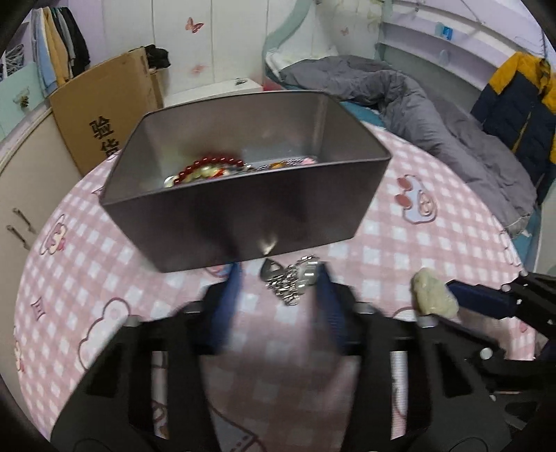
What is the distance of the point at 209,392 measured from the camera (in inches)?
3.10

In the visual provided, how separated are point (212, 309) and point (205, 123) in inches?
5.16

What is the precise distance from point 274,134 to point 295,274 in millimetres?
112

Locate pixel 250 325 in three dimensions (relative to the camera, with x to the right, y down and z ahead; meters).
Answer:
(-0.016, 0.061, 0.106)

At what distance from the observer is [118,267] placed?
11.9 centimetres

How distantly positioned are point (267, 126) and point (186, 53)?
149.1 cm

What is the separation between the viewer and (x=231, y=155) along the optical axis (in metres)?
0.177

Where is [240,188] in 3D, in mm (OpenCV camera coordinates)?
(-16, -10, 84)

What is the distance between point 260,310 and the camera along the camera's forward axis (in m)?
0.112

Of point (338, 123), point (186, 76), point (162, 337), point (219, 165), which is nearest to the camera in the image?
point (162, 337)

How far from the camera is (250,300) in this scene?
0.378 feet

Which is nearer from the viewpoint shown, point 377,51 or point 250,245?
point 250,245

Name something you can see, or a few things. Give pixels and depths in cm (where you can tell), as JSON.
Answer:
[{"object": "grey duvet", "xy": [400, 101], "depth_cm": 75.5}, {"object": "pink checked tablecloth", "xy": [87, 264]}, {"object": "red bead bracelet", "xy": [209, 167]}, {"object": "grey metal box", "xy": [243, 205], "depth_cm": 9.2}, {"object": "cardboard carton", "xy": [104, 115]}]

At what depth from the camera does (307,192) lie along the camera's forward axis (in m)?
0.096

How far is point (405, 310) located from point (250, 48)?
1.699 meters

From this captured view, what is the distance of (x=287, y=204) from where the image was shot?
0.324 ft

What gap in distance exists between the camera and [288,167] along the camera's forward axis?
0.270ft

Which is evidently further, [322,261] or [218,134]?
[218,134]
